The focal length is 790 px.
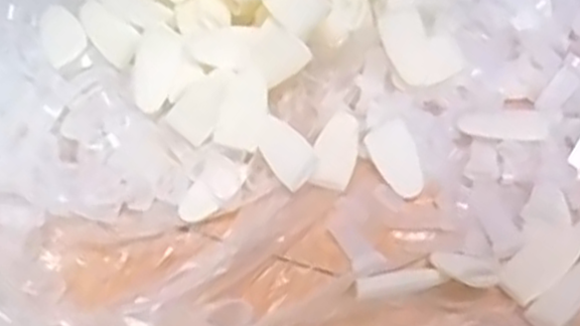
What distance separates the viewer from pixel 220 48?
1.426ft

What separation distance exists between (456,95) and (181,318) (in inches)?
7.68

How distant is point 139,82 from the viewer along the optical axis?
0.435 m

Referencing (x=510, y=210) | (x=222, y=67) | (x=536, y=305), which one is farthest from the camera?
(x=222, y=67)

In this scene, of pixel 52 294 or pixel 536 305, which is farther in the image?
pixel 52 294

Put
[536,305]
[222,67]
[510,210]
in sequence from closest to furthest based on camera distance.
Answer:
[536,305] → [510,210] → [222,67]

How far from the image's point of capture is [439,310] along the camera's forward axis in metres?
0.373

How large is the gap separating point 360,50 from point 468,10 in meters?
0.071

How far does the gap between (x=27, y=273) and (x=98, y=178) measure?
6.0cm

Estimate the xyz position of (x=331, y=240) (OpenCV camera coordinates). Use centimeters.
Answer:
(2.2, 4.0, 40.7)

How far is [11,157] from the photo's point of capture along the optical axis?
0.439m

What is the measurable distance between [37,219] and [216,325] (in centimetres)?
12.0

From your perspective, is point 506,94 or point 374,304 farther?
point 506,94

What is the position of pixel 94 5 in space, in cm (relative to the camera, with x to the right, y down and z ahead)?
(-11.2, -9.0, 45.7)

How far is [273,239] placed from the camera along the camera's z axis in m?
0.404

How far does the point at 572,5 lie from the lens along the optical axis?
1.509ft

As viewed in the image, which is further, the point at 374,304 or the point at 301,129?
the point at 301,129

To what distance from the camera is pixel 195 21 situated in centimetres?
44.1

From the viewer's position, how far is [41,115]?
450mm

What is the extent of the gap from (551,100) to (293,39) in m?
0.147

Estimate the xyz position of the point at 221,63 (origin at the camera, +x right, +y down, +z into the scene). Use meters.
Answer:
(-0.038, -0.054, 0.432)

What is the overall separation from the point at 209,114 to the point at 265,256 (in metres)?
0.083

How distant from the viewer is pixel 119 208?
1.402 ft
